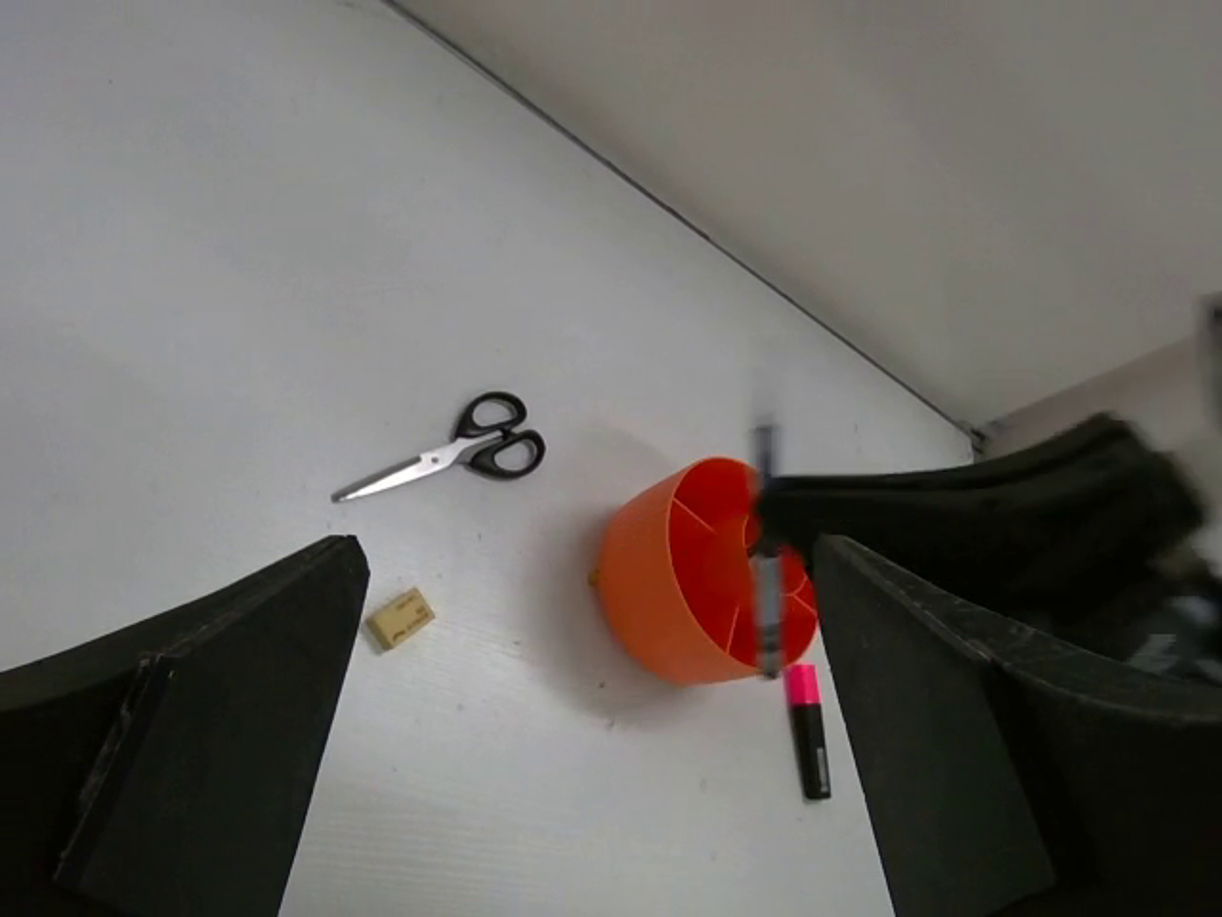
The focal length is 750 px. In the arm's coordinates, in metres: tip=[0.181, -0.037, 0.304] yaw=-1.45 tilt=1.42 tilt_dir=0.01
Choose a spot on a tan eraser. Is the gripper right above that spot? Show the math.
Tan eraser: at (405, 612)
Spot straight below the gripper: (240, 736)
Offset right in the image ≈ 0.072 m
Offset up in the image ≈ 0.074 m
Image right, in the arm's axes = (cos(yaw), sin(yaw)) = (cos(-1.45), sin(-1.45)) = (0.121, -0.993)
Image up, in the arm's axes = (-sin(yaw), cos(yaw)) = (0.993, 0.121)
Move = offset right * image right + offset up * image up = 0.072 * (0.121, -0.993) + 0.074 * (0.993, 0.121) = (0.082, -0.063) m
Goal = tip + move = (0.181, -0.037) + (0.082, -0.063) = (0.263, -0.100) m
Distance to move = sqrt(0.082^2 + (-0.063)^2) = 0.103 m
Lined up (within 0.02 m)? 0.103 >= 0.02, so no
